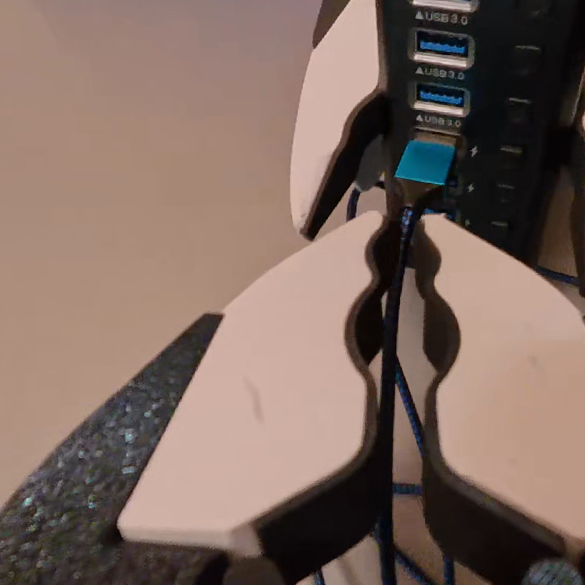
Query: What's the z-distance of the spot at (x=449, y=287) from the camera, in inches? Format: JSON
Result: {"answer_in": 3.8}
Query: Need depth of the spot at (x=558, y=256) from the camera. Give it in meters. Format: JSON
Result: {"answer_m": 0.242}
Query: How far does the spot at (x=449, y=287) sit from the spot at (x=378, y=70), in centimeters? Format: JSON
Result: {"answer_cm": 7.4}
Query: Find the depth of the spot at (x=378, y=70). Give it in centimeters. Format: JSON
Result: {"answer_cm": 14.5}
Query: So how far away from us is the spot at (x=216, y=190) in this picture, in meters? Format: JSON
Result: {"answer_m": 0.286}
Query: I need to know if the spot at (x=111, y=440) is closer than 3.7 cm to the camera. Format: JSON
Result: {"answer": false}
